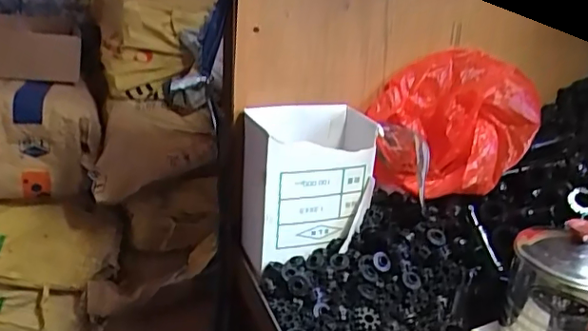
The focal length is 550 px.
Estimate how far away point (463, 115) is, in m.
0.531
